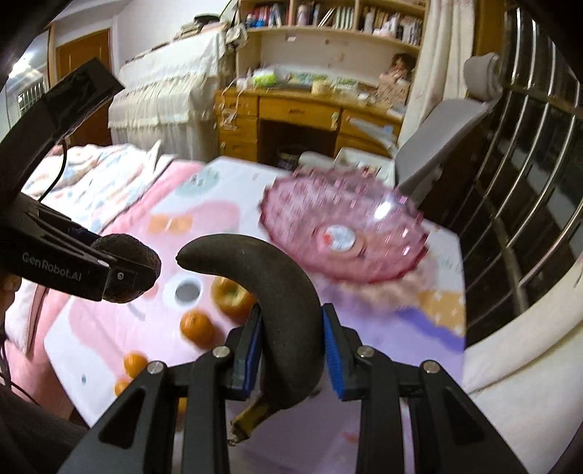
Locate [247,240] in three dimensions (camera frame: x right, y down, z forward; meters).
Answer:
(-0.028, -0.007, 0.137)

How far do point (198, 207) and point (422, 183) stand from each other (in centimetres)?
61.3

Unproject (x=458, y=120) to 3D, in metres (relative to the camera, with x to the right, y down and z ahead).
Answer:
(0.407, -0.320, 0.363)

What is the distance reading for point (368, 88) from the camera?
3.833 feet

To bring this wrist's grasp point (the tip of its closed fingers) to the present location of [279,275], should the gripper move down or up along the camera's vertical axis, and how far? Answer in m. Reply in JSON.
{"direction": "up", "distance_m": 0.024}

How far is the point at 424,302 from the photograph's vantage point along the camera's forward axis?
1.014ft

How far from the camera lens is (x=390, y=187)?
387 mm

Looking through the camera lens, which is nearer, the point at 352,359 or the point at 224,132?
the point at 352,359

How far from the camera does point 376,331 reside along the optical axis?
10.94 inches

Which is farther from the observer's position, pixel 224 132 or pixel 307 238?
pixel 224 132

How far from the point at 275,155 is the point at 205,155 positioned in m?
0.522

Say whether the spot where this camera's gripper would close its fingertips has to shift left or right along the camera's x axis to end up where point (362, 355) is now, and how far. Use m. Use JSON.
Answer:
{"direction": "right", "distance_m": 0.026}

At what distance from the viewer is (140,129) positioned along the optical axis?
4.465 feet

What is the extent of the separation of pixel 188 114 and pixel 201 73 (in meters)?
0.311

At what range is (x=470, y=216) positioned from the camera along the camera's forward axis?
55.3 cm

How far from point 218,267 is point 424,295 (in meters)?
0.327

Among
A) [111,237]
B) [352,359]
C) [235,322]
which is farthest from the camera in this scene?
[235,322]

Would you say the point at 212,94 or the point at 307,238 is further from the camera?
the point at 212,94

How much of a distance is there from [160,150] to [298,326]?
1.124 m

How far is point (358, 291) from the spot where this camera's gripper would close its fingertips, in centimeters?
21.5

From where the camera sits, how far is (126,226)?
55.7 centimetres

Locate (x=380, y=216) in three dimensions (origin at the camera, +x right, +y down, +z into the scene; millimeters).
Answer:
(166, -65, 396)

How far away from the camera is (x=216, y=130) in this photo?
1.372 metres

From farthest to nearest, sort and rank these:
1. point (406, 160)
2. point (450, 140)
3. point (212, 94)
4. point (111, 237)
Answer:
1. point (212, 94)
2. point (406, 160)
3. point (450, 140)
4. point (111, 237)

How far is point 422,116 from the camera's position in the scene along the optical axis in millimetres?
671

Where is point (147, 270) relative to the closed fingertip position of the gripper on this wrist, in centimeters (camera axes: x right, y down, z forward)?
(-11.0, -2.2, 1.2)

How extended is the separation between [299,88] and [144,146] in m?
1.355
